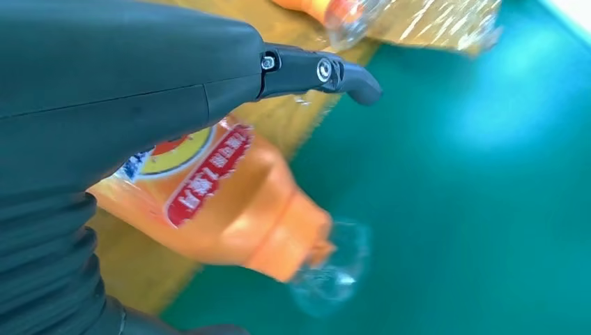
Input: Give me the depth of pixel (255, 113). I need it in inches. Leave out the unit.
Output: 10.1
